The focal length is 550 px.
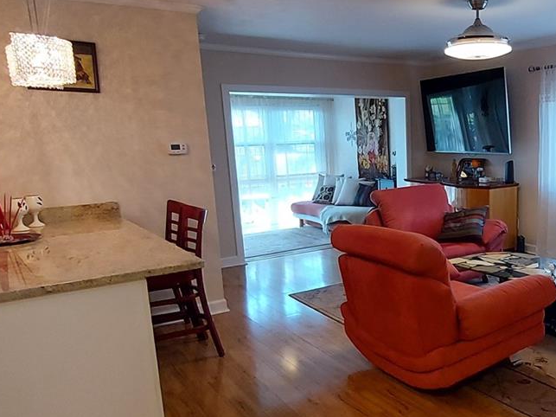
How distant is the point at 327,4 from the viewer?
3.99 metres

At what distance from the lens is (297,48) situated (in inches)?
241

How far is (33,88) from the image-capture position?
12.5 feet

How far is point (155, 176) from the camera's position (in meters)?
4.20

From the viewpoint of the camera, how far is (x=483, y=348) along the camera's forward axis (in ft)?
8.75

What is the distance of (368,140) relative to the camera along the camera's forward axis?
8.62m

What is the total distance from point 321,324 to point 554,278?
1715mm

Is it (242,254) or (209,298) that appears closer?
(209,298)

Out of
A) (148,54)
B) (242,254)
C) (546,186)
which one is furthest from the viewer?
(242,254)

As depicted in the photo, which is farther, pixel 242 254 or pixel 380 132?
pixel 380 132

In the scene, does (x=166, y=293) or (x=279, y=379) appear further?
(x=166, y=293)

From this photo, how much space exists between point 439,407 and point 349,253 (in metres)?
0.95

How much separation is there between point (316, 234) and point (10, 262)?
19.3 ft

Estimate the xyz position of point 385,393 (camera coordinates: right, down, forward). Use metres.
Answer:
(0.58, 0.99, 2.84)

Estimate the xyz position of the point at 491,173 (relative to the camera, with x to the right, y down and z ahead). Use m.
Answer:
(2.60, -0.43, 6.31)

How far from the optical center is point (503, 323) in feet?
8.59

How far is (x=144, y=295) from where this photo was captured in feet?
7.95

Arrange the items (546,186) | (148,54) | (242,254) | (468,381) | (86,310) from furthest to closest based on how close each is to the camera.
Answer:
(242,254) → (546,186) → (148,54) → (468,381) → (86,310)

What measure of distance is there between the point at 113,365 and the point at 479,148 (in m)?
5.07

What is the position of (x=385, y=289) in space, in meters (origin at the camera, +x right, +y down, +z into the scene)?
(0.56, 0.42, 2.78)

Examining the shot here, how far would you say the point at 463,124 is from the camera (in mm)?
6336

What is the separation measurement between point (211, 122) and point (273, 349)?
3.09 m

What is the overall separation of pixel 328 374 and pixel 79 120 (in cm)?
226
